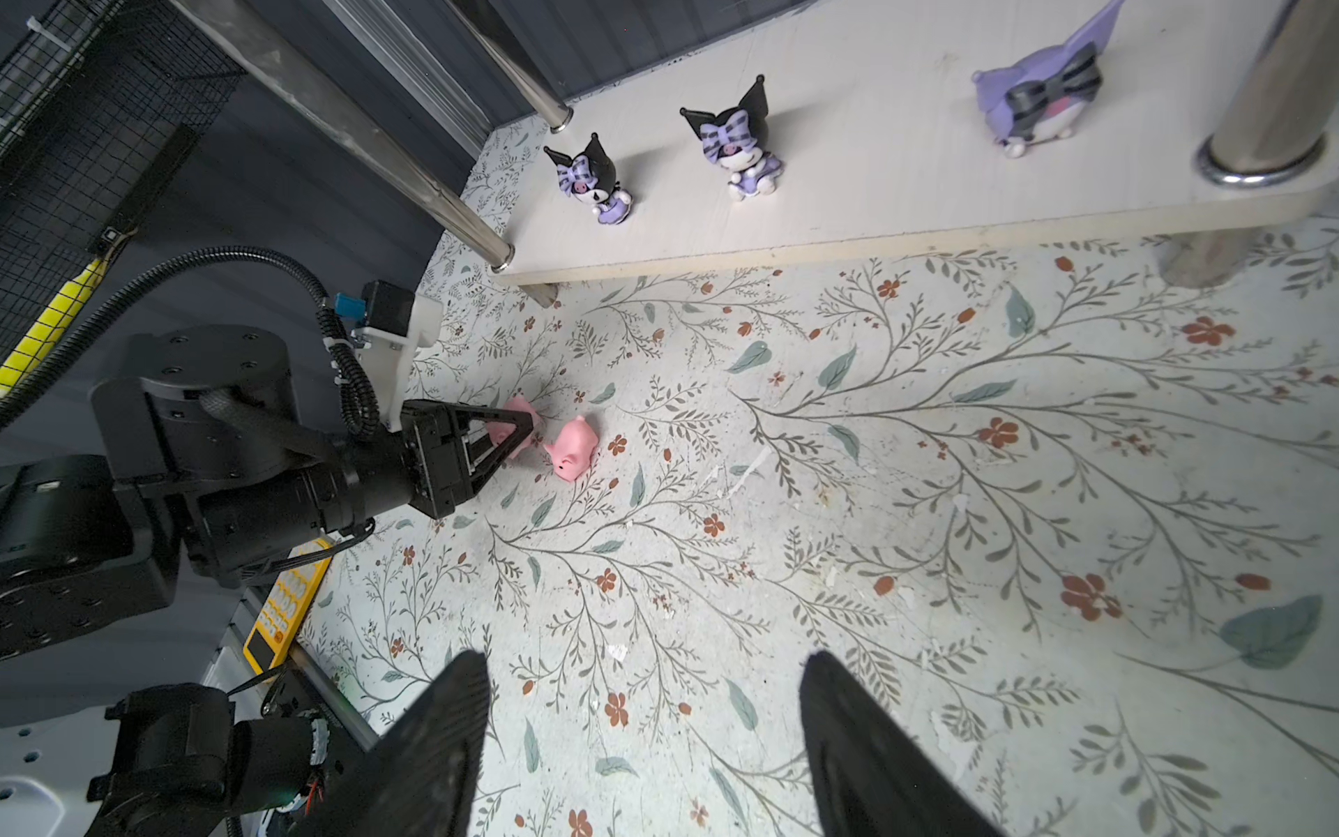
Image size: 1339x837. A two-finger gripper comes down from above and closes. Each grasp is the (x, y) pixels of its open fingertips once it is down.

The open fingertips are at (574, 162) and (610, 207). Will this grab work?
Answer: Yes

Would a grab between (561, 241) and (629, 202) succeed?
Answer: No

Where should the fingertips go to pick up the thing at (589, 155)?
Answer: [[554, 204], [642, 164]]

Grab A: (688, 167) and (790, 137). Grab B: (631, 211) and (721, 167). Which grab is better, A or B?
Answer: A

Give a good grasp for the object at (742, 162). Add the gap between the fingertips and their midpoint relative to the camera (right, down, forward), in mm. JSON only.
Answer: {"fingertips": [[691, 170], [794, 125]], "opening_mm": 66, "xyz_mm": [57, -148, 285]}

